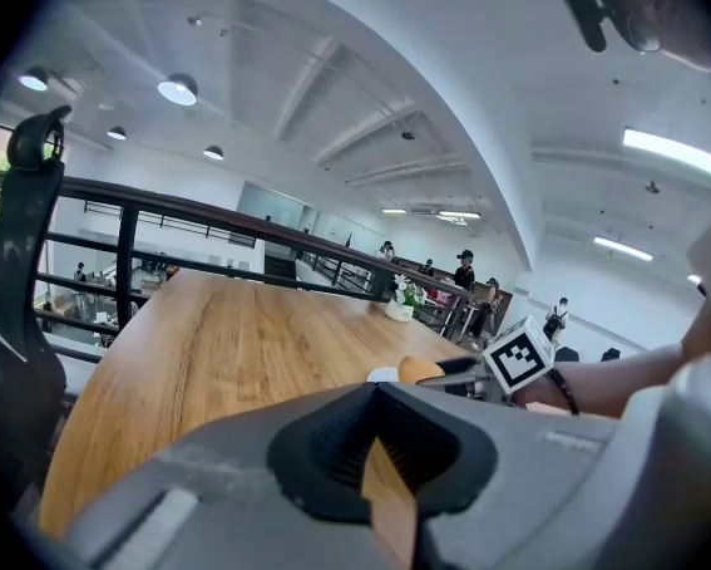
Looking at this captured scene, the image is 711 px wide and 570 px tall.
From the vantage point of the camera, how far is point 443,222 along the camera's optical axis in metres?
5.114

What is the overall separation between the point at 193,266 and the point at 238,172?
557.4cm

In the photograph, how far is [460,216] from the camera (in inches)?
163.99

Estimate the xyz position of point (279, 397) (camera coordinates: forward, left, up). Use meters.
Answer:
(0.243, 0.112, -0.162)

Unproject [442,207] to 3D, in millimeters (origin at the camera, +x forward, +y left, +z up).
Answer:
(4754, -2396, 2170)

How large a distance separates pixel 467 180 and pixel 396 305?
4.037 m

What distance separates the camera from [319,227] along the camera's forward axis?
19.092 ft

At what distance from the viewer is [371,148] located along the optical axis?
3997 mm

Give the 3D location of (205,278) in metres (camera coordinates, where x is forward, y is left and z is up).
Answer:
(0.532, 0.489, 0.022)

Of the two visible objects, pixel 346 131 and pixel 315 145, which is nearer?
pixel 346 131

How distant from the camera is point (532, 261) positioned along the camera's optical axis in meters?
3.100

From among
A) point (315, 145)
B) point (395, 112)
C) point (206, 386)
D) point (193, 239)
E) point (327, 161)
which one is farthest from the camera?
point (327, 161)

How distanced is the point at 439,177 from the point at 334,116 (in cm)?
275.5

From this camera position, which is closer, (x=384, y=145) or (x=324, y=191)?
(x=384, y=145)

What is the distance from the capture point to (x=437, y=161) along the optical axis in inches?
129.10

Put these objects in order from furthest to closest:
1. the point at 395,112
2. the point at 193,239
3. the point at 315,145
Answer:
the point at 315,145 → the point at 193,239 → the point at 395,112

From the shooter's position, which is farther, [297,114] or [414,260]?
[414,260]

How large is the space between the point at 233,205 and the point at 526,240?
6.792 metres

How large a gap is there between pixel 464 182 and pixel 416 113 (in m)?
1.891

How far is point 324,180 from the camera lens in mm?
5656

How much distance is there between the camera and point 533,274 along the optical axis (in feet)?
11.414

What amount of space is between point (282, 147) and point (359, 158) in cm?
234.8

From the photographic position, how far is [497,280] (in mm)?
4070
